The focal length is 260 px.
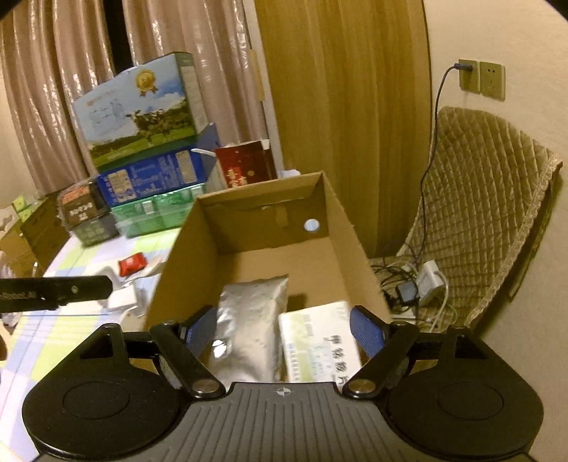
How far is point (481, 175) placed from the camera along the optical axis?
0.483m

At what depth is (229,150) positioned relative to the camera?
1.605 ft

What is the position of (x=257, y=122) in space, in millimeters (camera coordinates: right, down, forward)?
(-142, -701, 1395)

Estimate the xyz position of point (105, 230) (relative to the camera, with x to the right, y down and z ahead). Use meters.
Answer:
(-0.489, -0.043, 0.616)

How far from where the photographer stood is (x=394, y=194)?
86.3cm

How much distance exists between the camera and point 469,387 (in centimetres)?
4.8

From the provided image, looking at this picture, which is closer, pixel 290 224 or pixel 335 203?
pixel 335 203

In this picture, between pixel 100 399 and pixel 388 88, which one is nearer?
pixel 100 399

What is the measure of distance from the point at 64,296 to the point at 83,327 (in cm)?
38.8

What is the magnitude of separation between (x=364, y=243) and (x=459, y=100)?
617mm

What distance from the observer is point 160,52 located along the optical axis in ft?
3.549

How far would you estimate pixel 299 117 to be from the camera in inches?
26.66

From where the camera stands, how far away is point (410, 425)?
0.041 metres

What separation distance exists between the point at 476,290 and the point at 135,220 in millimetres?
871

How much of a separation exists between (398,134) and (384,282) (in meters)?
0.470

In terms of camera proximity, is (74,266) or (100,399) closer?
(100,399)

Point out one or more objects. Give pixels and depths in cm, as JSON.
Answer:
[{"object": "silver foil pouch", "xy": [249, 327], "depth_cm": 29.6}, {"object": "red packet", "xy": [132, 264], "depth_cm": 49.9}, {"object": "open cardboard box", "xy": [192, 256], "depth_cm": 36.6}, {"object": "quilted cover", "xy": [490, 213], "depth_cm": 47.1}]

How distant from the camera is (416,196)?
877 mm
